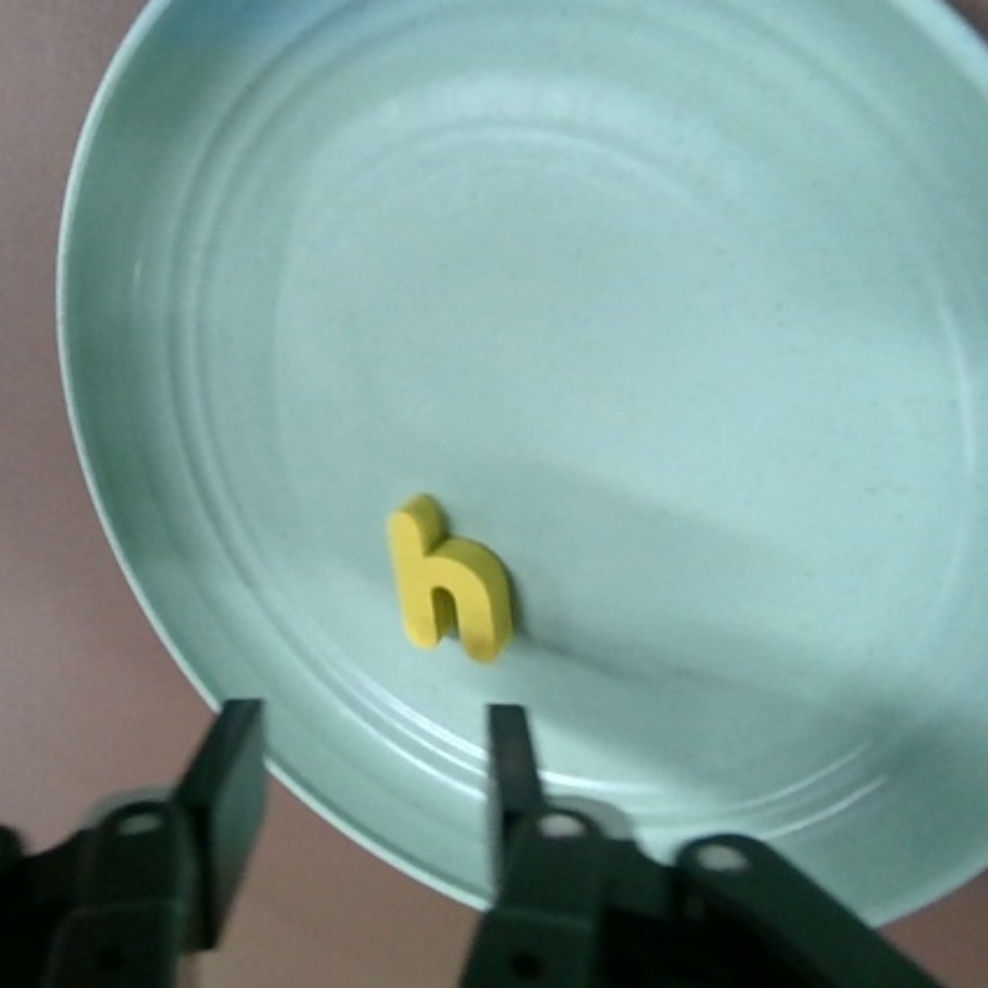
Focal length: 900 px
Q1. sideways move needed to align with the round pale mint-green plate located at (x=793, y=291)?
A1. 6.7 centimetres right

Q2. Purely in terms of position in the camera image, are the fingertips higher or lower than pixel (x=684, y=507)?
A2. lower

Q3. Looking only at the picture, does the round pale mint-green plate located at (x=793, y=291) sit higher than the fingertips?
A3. yes

